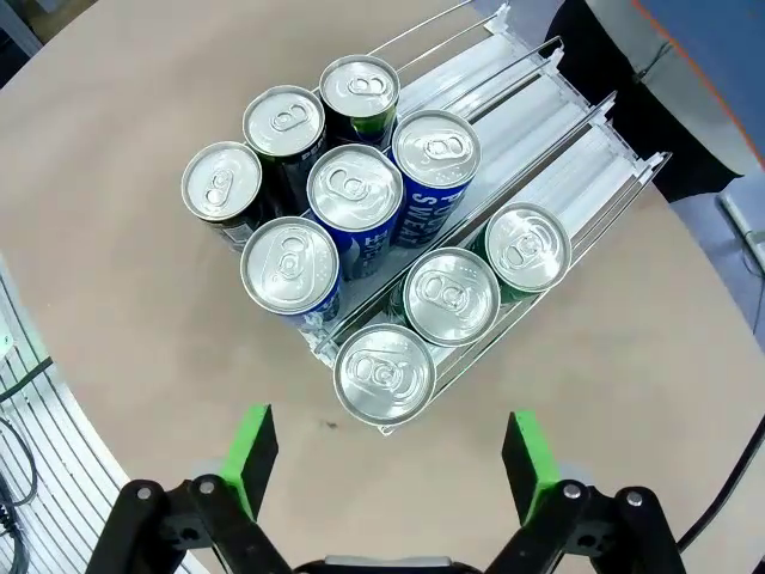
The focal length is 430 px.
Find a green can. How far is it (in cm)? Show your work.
Position in the image: (524, 242)
Edges: (500, 209), (547, 288)
Size in the image = √((547 − 500)² + (288 − 209)²) = 92 px
Actual size ≈ 5.1 cm
Distance from the camera = focal length × actual size ÷ size in the image = 430 × 5.1 ÷ 92 = 23.8 cm
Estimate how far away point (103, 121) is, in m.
0.375
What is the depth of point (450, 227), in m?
0.365
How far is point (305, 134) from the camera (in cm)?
24.7
